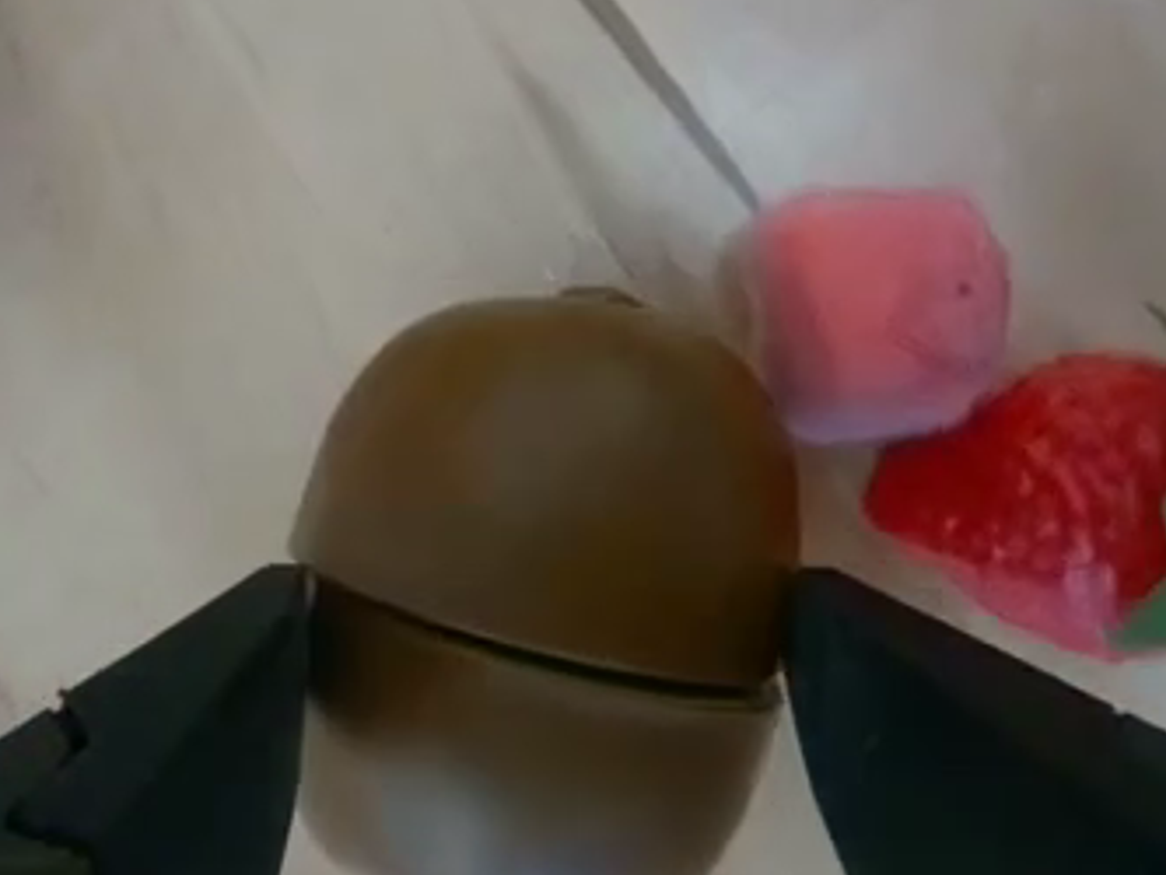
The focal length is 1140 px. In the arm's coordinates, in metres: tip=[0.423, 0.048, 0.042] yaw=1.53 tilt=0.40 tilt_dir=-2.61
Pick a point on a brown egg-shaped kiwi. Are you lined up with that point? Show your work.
Brown egg-shaped kiwi: at (551, 491)
Going straight down, the gripper lands at: (552, 615)
Gap right in the picture: about 0.002 m
Gap up in the picture: about 0.012 m
Picture right, in the arm's axes = (cos(yaw), sin(yaw)) = (cos(1.53), sin(1.53)) = (0.041, 0.999)
Picture up, in the arm's axes = (-sin(yaw), cos(yaw)) = (-0.999, 0.041)
Move = gap right * picture right + gap up * picture up = 0.002 * (0.041, 0.999) + 0.012 * (-0.999, 0.041) = (-0.012, 0.002) m
New position = tip + move = (0.423, 0.048) + (-0.012, 0.002) = (0.411, 0.050) m
Length of the move = sqrt((-0.012)^2 + 0.002^2) = 0.012 m
Lined up (within 0.02 m)? 0.012 < 0.02, so yes
